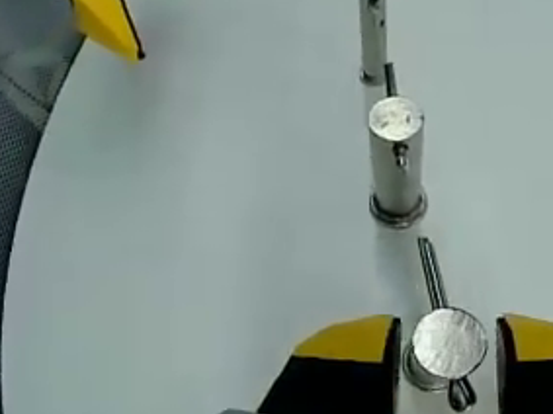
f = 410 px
[request] How far away does pixel (507, 178) sit from the point where this was shot? No need to be exact.
[reply] Seen from the camera, pixel (507, 178) lies at a depth of 7 inches.
[request] How distant is pixel (268, 356) from pixel (143, 12)? No need to be exact.
[reply] The distance separating pixel (143, 12) and pixel (268, 356) is roughly 12 inches.
[request] Say the depth of pixel (366, 135). No need to be exact.
[reply] Pixel (366, 135) is at a depth of 8 inches.
[request] Depth to pixel (317, 174), please. No need to be exact.
[reply] Pixel (317, 174) sits 8 inches from the camera.
[request] Find the distance between pixel (317, 174) and pixel (202, 81). No need to be exact.
[reply] A straight line from pixel (317, 174) to pixel (202, 81) would be 4 inches long.
[request] Could you figure out which of pixel (268, 356) and pixel (202, 81) is farther away?
[reply] For pixel (268, 356) versus pixel (202, 81), the deeper object is pixel (202, 81).
